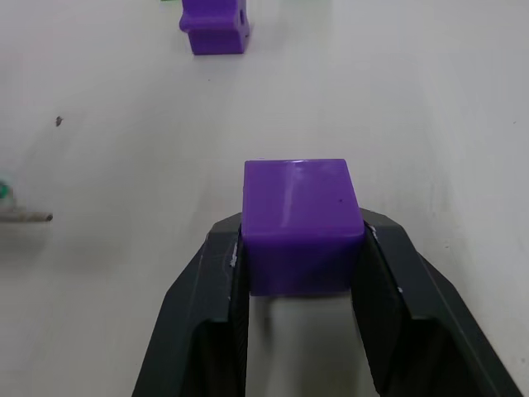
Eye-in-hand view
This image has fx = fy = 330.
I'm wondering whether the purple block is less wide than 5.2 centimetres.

yes

